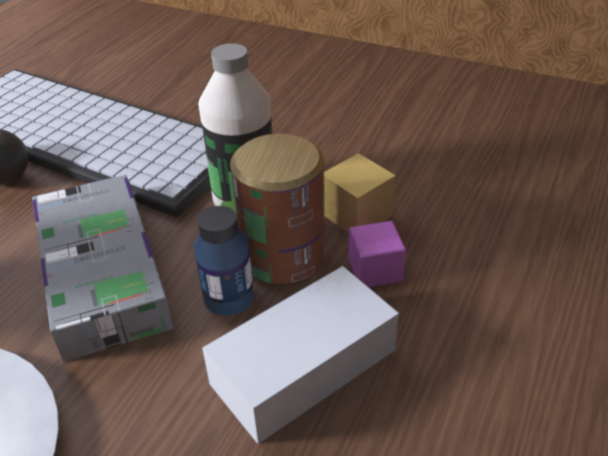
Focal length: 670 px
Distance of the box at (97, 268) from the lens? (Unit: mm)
roughly 545 mm
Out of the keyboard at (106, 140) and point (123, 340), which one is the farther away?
the keyboard at (106, 140)
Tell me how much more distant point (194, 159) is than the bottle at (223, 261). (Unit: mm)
roughly 179 mm
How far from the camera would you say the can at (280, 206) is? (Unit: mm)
roughly 515 mm
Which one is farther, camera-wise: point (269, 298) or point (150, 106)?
point (150, 106)
